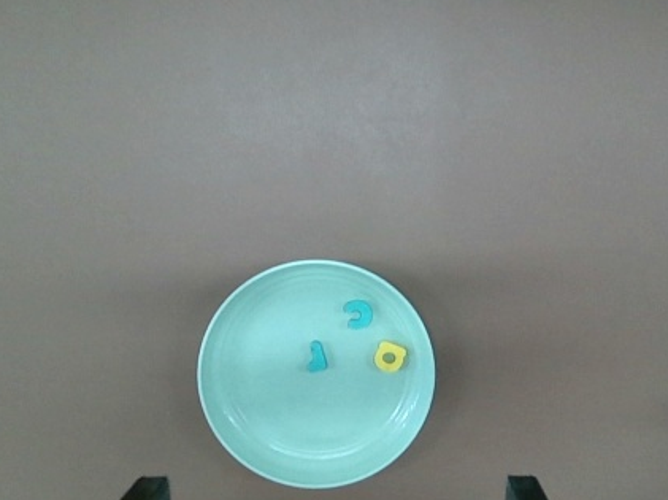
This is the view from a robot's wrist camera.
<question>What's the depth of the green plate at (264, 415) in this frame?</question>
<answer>Roughly 53.5 centimetres</answer>
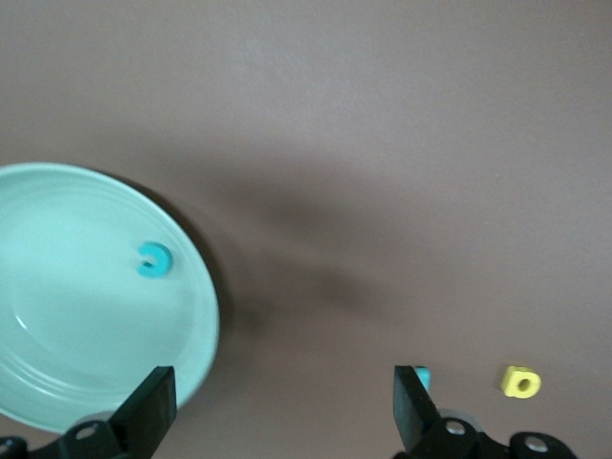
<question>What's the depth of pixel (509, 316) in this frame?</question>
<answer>Roughly 27.9 centimetres</answer>
